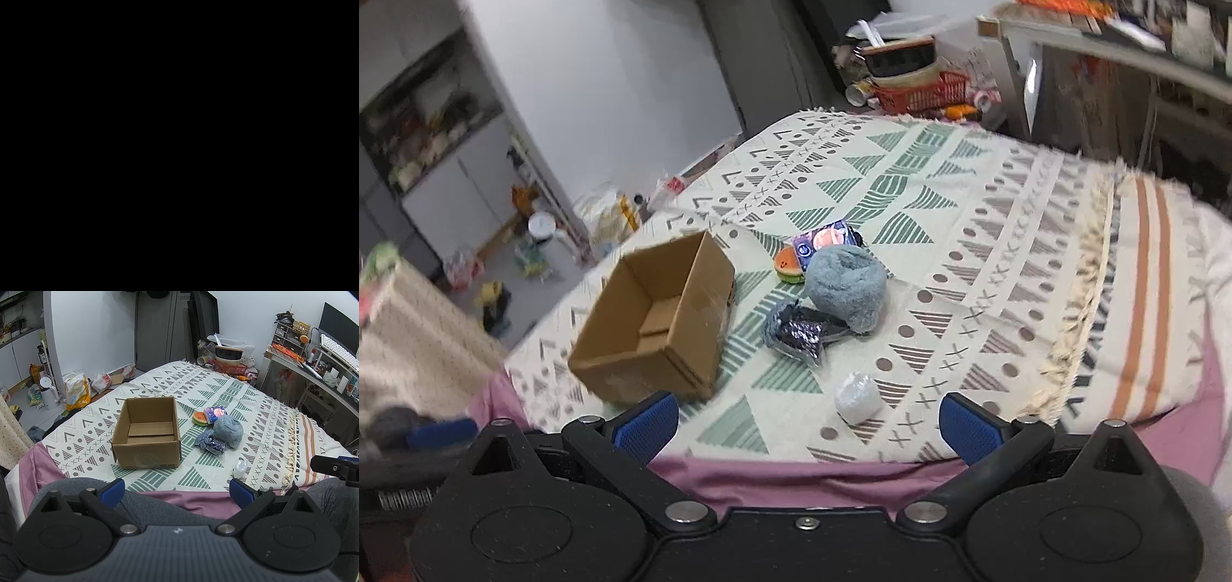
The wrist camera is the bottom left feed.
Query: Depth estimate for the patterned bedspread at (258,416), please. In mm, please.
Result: ~588 mm
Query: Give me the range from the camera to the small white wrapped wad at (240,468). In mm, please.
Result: ~383 mm
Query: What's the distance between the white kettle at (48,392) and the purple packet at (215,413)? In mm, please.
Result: ~1371 mm
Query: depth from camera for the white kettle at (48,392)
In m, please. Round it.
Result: ~1.06 m
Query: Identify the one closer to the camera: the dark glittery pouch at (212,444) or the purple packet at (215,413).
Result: The dark glittery pouch
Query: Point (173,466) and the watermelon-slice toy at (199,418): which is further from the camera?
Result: The watermelon-slice toy at (199,418)
